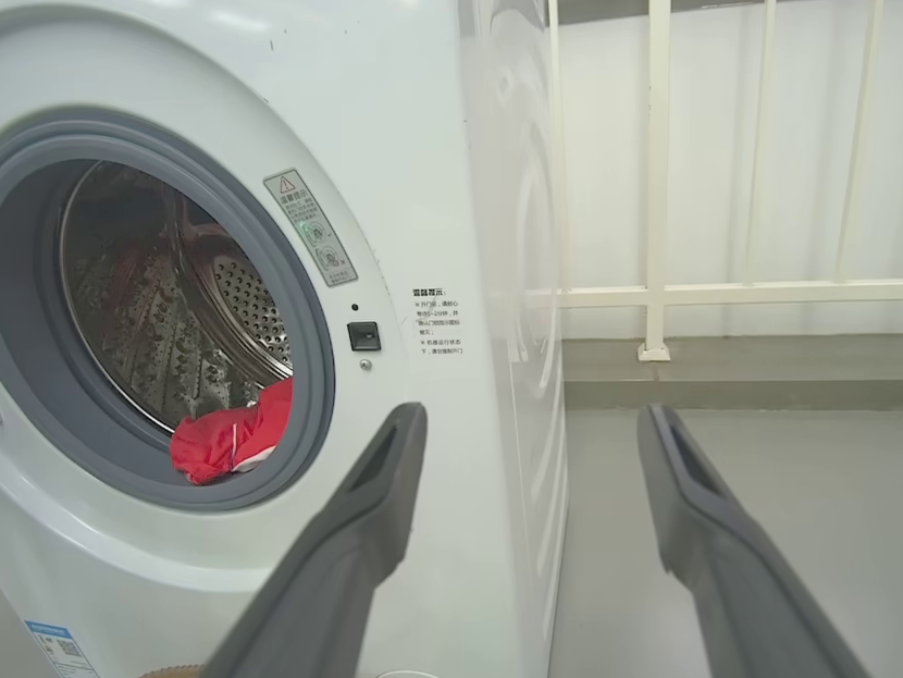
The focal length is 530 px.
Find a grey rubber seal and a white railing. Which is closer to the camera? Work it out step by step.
Grey rubber seal: at (73, 405), depth ~ 50.7 cm
White railing: at (653, 296), depth ~ 128.7 cm
Comparison: 50.7 < 128.7
Answer: grey rubber seal
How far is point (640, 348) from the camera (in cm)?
134.6
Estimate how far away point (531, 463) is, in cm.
50.0
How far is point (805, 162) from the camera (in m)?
1.182
